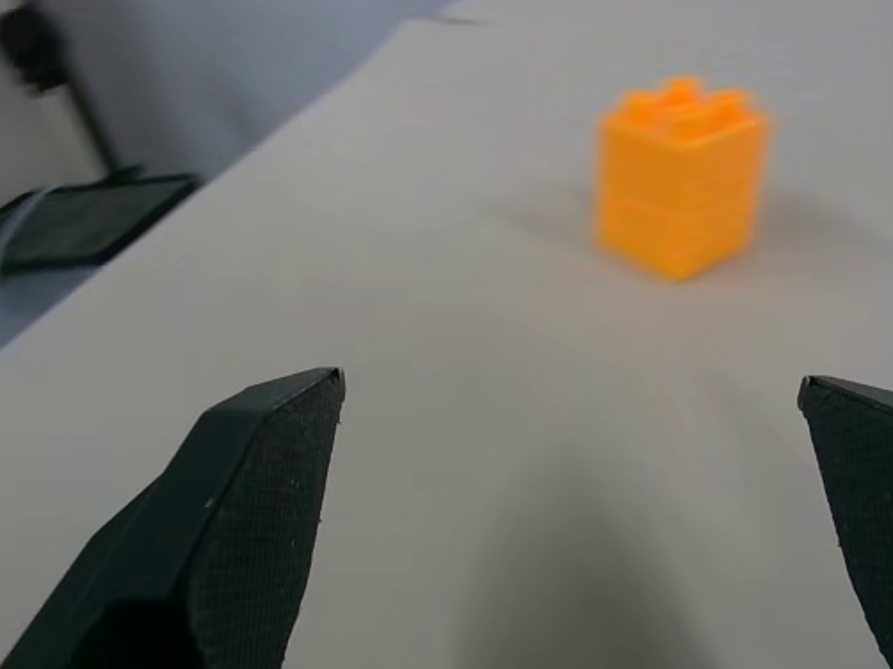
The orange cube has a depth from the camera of 19 centimetres.
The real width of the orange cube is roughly 5 centimetres.
